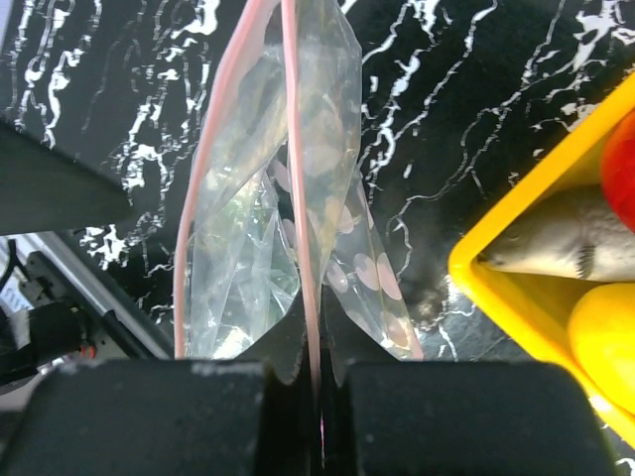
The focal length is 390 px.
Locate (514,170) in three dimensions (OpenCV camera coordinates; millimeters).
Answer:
(130, -49, 260)

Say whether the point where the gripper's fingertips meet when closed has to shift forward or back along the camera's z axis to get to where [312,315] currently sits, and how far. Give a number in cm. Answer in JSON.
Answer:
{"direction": "back", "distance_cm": 4.0}

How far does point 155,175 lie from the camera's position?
0.384 m

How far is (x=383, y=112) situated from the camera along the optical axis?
287mm

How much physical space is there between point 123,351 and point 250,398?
1.547 ft

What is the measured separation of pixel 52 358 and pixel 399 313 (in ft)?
1.254

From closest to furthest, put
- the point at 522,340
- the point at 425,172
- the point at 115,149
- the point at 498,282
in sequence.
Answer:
1. the point at 522,340
2. the point at 498,282
3. the point at 425,172
4. the point at 115,149

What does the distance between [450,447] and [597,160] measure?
23.5 centimetres

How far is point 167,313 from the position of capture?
0.411 m

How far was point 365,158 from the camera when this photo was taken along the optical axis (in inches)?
11.75

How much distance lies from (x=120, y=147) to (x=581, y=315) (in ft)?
1.374

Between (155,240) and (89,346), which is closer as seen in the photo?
(155,240)

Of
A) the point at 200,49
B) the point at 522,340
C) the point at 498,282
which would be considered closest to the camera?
the point at 522,340

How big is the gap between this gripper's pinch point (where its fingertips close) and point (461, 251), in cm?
11.3

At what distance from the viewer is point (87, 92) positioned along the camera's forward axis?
1.315ft

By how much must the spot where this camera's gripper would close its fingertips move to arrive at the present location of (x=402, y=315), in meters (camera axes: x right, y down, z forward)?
(0.066, 0.039, 0.160)

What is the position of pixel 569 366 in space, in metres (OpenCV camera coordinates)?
(0.136, 0.068, 0.211)

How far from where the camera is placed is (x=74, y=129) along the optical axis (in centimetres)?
41.7

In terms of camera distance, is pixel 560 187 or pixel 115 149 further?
pixel 115 149

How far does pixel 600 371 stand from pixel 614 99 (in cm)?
13.8

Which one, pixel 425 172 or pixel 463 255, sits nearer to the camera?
pixel 463 255

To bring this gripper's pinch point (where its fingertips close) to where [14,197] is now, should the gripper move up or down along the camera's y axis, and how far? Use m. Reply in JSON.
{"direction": "up", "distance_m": 0.034}

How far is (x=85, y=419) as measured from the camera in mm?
31

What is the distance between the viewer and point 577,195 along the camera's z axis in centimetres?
22.4

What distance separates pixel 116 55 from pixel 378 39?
26.4 centimetres

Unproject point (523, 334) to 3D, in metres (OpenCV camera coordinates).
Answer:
(0.113, 0.052, 0.216)

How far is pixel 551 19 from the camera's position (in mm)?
238
